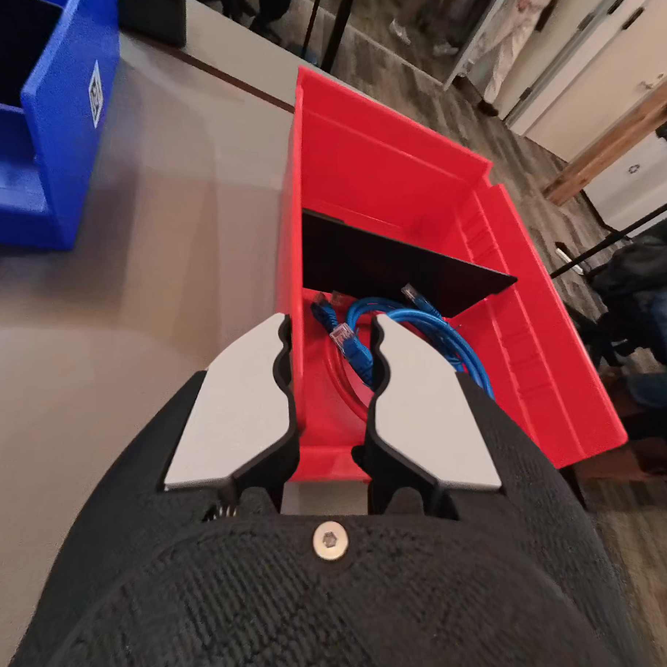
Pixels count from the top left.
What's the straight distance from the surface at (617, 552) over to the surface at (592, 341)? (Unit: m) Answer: Roughly 1.0m in a straight line.
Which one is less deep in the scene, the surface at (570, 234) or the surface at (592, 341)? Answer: I'd say the surface at (592, 341).
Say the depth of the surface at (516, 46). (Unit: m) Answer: The surface at (516, 46) sits about 3.0m away.
